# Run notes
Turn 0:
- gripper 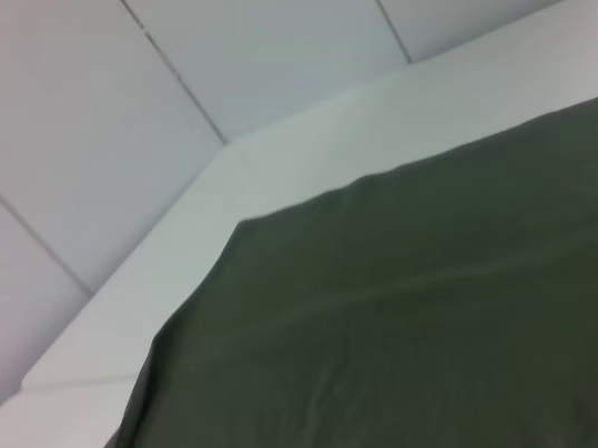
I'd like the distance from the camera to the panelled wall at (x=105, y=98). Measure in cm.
99.2 centimetres
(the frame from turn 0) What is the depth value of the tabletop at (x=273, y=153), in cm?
98.2 centimetres
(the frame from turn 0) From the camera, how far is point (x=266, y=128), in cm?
110.6 centimetres
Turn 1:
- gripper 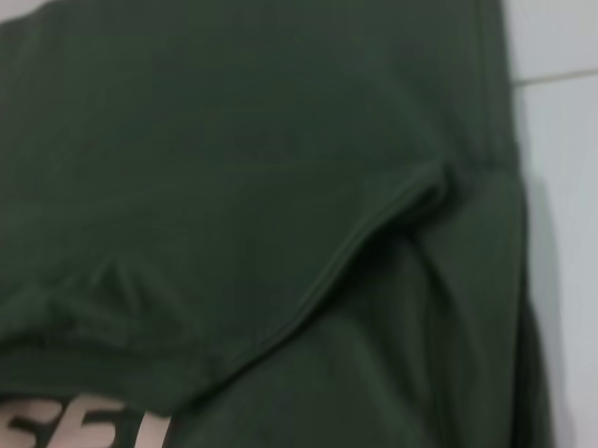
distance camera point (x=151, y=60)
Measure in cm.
44.3 centimetres
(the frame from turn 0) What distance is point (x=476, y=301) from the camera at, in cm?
45.4 centimetres
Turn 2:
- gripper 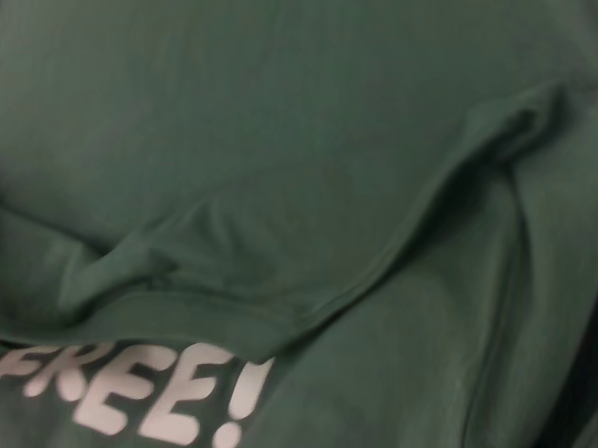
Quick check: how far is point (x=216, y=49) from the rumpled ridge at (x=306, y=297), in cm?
16.5 centimetres
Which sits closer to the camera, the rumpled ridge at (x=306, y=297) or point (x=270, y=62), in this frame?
the rumpled ridge at (x=306, y=297)
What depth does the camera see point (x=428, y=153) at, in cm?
28.8 centimetres
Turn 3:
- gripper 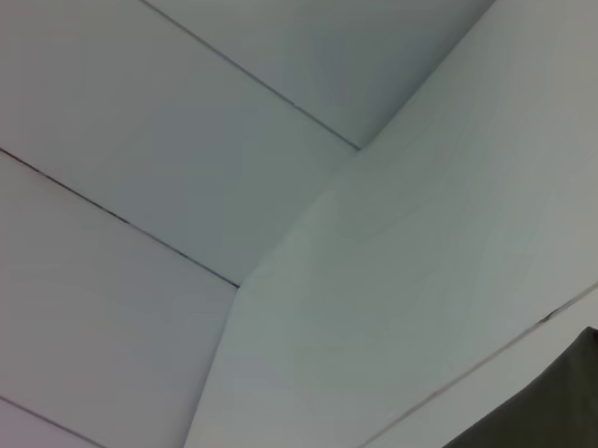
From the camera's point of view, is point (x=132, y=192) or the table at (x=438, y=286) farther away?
point (x=132, y=192)
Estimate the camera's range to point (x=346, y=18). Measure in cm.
88.7 centimetres
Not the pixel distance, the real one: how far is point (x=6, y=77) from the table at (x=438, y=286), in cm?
72.4 centimetres
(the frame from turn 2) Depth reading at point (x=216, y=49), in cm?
38.5 centimetres
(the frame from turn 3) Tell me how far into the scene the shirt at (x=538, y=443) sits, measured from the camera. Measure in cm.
37.0 centimetres
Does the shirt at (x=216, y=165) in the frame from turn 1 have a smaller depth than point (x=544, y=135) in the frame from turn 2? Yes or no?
no
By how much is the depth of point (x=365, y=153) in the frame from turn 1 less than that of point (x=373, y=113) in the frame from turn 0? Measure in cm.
55.0 centimetres
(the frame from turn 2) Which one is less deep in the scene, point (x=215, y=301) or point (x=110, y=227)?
point (x=215, y=301)
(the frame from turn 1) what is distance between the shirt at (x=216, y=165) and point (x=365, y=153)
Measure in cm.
8.6 centimetres
